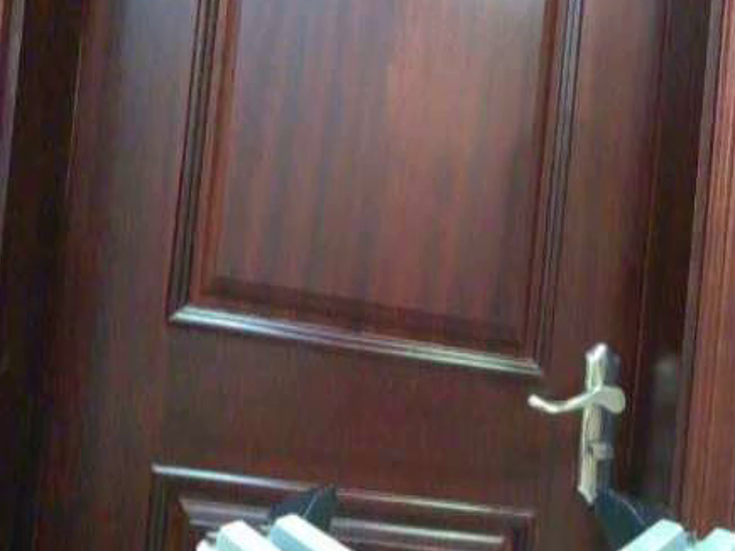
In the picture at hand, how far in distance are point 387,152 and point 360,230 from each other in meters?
0.077

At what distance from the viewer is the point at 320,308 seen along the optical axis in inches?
25.69

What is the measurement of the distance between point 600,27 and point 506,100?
14.1 centimetres

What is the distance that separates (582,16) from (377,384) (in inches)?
16.71

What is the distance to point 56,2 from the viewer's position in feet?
2.015

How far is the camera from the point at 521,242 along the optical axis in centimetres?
65.6

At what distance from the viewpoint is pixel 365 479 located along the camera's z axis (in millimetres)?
640

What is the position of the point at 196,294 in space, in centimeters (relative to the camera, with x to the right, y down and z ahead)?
(-19.0, 1.7, 65.3)

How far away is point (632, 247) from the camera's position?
65.3 cm

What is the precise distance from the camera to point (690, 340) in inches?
21.83

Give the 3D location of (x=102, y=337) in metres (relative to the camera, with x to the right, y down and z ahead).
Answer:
(-0.291, 0.053, 0.650)

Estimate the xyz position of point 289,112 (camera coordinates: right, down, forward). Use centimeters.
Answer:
(-8.7, -14.2, 66.6)

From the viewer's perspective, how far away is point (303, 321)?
65.2 centimetres

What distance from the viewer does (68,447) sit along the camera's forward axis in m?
0.644

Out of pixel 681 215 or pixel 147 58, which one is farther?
pixel 147 58

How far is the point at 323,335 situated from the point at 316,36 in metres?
0.263

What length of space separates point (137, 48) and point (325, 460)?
1.339ft

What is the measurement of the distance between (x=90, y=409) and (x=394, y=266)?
358 millimetres

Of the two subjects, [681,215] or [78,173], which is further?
[78,173]

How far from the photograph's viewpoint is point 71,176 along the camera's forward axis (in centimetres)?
65.3
